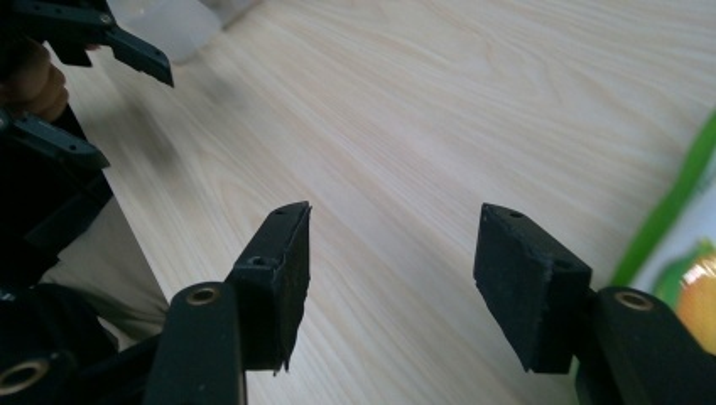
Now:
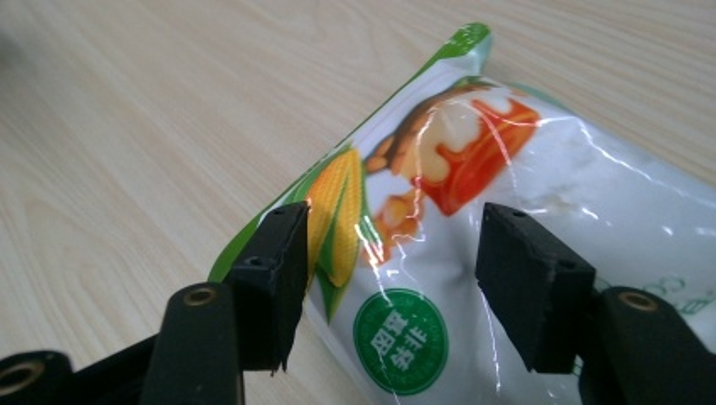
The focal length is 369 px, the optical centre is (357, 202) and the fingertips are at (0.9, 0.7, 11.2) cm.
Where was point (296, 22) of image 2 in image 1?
[470, 65]
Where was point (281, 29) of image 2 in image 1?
[457, 71]
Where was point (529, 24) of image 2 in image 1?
out of view
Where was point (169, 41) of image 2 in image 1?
[354, 84]
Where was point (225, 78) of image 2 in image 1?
[409, 115]
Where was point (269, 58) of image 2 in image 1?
[449, 97]
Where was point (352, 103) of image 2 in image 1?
[537, 137]
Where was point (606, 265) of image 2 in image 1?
out of view
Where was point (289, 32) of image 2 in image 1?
[465, 74]
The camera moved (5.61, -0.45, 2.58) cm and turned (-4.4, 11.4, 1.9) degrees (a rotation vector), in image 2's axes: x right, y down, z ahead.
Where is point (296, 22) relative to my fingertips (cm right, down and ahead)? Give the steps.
In image 1: (470, 65)
Lens distortion: small
Without the rotation = (470, 65) rotated by (4.4, -11.4, -1.9) degrees = (391, 35)
Shift in x = 391 − 296 = 95 px
Pixels from centre = 391 − 357 = 34 px
Depth = (focal length × move right − pixels from centre × move ahead) ÷ shift = (369 × 5.61 − 34 × 2.58) ÷ 95 = (2070.09 − 87.72) ÷ 95 = 1982.37 ÷ 95 = 20.9 cm
Right of the camera = (x − centre x) × depth ÷ focal length = (296 − 357) × 20.9 ÷ 369 = -3.5 cm
Down from the camera = (y − centre y) × depth ÷ focal length = (22 − 202) × 20.9 ÷ 369 = -10.2 cm
From the fingertips = (right, down, depth) − fingertips = (-3.5, -10.2, 20.9) − (0.9, 0.7, 11.2) = (-4.4, -10.9, 9.7) cm
Would closing now pinch that exact spot? no
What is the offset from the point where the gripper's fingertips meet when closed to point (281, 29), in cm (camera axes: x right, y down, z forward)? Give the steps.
In image 1: (457, 71)
Lens distortion: small
Without the rotation = (457, 71) rotated by (4.4, -11.4, -1.9) degrees = (378, 41)
Shift in x = 378 − 281 = 97 px
Pixels from centre = 378 − 357 = 21 px
Depth = (focal length × move right − pixels from centre × move ahead) ÷ shift = (369 × 5.61 − 21 × 2.58) ÷ 97 = (2070.09 − 54.18) ÷ 97 = 2015.91 ÷ 97 = 20.8 cm
Right of the camera = (x − centre x) × depth ÷ focal length = (281 − 357) × 20.8 ÷ 369 = -4.3 cm
Down from the camera = (y − centre y) × depth ÷ focal length = (29 − 202) × 20.8 ÷ 369 = -9.8 cm
From the fingertips = (right, down, depth) − fingertips = (-4.3, -9.8, 20.8) − (0.9, 0.7, 11.2) = (-5.2, -10.5, 9.6) cm
Would closing now pinch that exact spot? no
